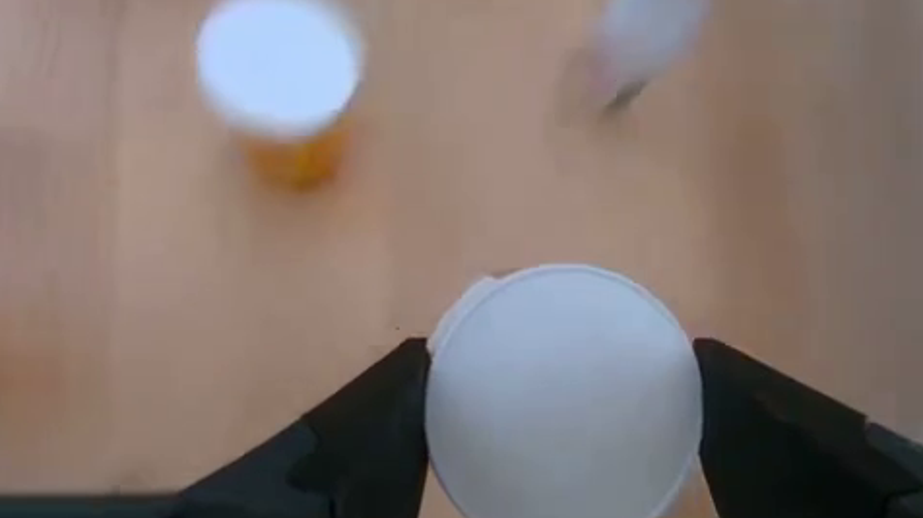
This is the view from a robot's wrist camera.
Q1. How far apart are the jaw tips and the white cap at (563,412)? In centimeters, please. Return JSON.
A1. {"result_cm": 1.2}

